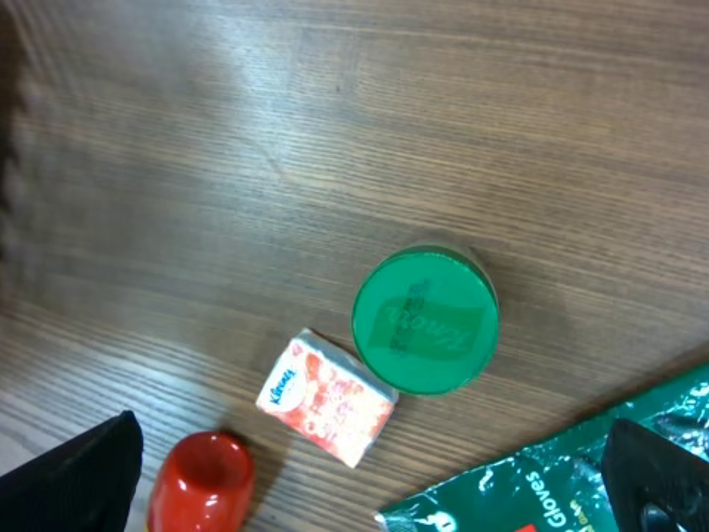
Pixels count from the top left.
The axial distance from the jaws to the red packet at (x=325, y=396) is sixteen centimetres.
The side offset from the fingertips to the red packet at (x=325, y=396) works out to three centimetres to the left.
